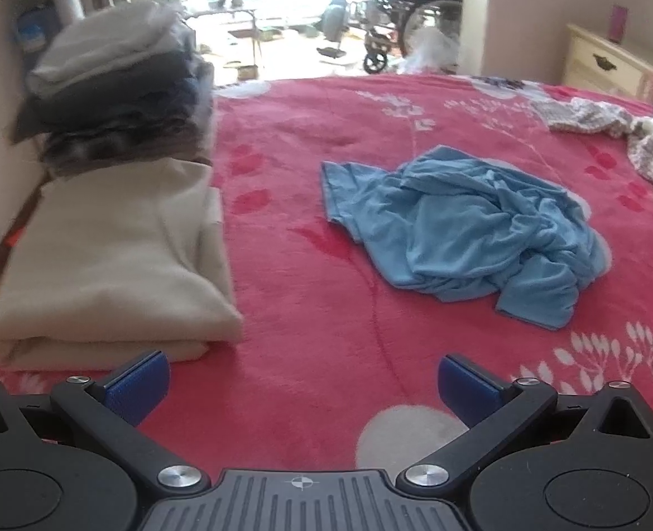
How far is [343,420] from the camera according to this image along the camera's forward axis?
0.292 meters

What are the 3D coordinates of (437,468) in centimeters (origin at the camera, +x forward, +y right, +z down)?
(6.5, 2.0, 3.5)

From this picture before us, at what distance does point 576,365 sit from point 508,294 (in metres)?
0.094

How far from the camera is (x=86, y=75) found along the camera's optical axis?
0.426m

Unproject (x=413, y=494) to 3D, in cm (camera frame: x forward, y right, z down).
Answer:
(6.0, 1.4, 3.7)

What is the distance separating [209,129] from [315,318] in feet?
1.257

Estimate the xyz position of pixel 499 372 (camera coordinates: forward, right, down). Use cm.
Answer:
(31.4, 14.2, 8.7)

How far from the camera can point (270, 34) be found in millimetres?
2780

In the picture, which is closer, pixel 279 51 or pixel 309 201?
pixel 309 201

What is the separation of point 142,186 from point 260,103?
0.366 meters

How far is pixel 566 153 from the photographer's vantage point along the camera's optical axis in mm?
617

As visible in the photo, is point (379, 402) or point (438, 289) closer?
point (379, 402)

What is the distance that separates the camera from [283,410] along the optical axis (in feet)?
0.983

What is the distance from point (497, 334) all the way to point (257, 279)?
22.6 cm

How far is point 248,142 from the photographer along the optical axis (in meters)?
0.613

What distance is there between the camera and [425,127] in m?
0.651

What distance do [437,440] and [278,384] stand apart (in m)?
0.128

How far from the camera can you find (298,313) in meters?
0.365

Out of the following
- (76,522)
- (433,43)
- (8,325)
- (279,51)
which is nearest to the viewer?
(76,522)

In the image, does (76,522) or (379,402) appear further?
(379,402)

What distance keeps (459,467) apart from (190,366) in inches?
11.67

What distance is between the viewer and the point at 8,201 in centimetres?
118.1

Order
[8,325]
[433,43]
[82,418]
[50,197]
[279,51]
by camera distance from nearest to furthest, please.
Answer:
1. [82,418]
2. [8,325]
3. [50,197]
4. [433,43]
5. [279,51]
